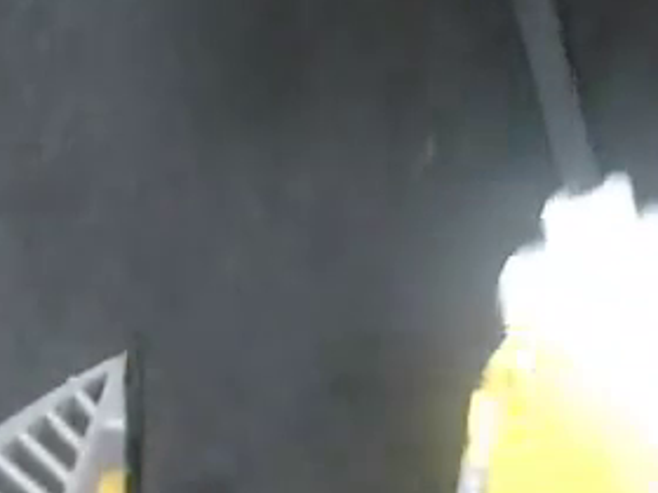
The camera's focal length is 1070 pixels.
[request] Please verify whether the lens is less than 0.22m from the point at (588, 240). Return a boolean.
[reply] true
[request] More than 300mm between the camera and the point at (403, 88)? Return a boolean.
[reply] false
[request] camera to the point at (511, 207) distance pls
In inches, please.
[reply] 6.6in
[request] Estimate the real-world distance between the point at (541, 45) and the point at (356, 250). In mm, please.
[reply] 41mm
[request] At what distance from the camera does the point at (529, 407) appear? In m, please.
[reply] 0.121m
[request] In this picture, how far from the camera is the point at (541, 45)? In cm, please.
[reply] 16.2cm
